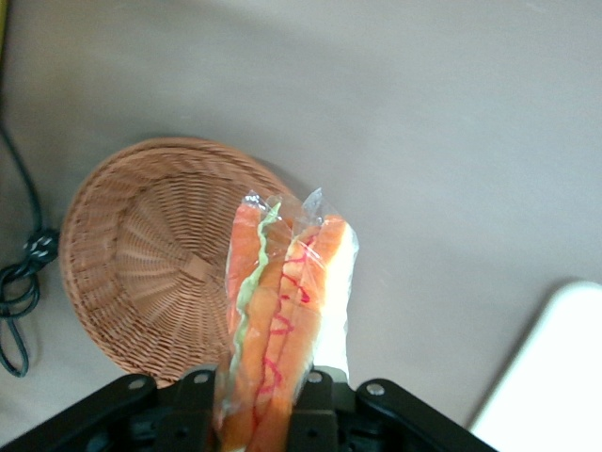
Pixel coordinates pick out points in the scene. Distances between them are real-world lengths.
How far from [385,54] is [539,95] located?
0.157 metres

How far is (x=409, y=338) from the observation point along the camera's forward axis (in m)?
0.433

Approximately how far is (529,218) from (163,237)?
16.06 inches

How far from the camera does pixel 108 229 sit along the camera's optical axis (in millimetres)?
420

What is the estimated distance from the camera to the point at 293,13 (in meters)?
0.364

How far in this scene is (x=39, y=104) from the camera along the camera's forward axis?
411 mm

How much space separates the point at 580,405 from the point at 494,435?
0.341 feet

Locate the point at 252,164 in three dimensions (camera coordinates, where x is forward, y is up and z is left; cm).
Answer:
(34.9, 6.4, 4.9)

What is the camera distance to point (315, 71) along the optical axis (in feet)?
1.228

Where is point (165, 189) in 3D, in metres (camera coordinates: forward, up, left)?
(0.412, 0.047, 0.157)

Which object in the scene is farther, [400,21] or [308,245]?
[400,21]

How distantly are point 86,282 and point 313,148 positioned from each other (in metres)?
0.299

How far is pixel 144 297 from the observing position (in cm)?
44.6

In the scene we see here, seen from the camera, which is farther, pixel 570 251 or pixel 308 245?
pixel 570 251

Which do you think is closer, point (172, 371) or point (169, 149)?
point (169, 149)

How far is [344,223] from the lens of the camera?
162 mm

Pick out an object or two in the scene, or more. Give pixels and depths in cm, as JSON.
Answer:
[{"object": "sandwich", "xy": [282, 311], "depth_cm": 12.2}, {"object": "basket", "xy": [140, 264], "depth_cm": 43.9}]

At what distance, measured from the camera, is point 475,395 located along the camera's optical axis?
0.441 m
